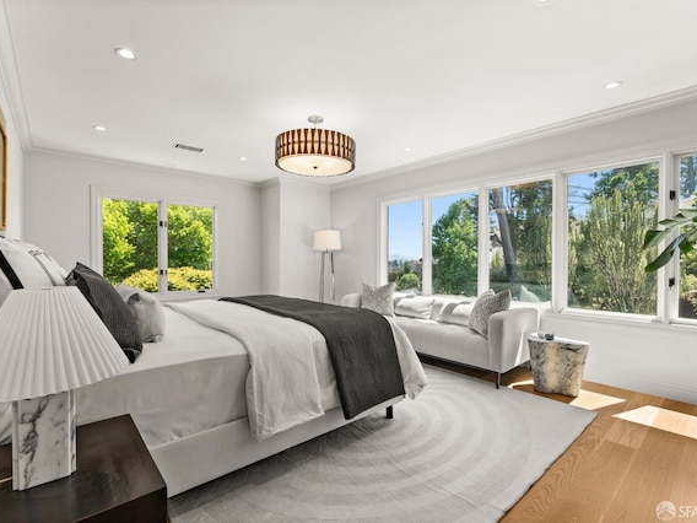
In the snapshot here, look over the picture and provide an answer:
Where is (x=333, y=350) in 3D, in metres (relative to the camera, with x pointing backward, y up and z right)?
(-2.13, -0.54, -0.09)

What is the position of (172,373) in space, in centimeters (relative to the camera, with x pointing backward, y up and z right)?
(-158, -50, -79)

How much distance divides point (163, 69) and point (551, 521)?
3.57 metres

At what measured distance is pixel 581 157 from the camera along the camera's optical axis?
359cm

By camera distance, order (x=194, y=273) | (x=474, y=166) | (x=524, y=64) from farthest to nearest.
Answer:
(x=194, y=273)
(x=474, y=166)
(x=524, y=64)

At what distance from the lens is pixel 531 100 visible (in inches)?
121

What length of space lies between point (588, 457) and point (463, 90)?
107 inches

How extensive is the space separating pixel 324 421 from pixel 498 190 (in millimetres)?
3454

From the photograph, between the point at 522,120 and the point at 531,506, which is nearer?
the point at 531,506

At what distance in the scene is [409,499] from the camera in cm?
177

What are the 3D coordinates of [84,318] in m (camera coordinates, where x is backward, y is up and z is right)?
(-0.94, -0.15, -0.70)

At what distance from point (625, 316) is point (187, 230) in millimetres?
5714

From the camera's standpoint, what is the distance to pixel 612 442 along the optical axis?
2326 mm

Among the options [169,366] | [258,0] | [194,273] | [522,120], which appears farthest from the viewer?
[194,273]

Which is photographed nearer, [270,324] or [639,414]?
[270,324]

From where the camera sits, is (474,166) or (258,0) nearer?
(258,0)

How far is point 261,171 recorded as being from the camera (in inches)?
210

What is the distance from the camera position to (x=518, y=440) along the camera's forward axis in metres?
2.34

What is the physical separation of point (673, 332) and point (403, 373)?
245 cm

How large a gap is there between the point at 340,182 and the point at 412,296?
2415 millimetres

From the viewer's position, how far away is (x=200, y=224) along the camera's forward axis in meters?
5.73

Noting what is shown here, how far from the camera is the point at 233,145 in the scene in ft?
13.8

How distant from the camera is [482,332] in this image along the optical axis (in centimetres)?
344
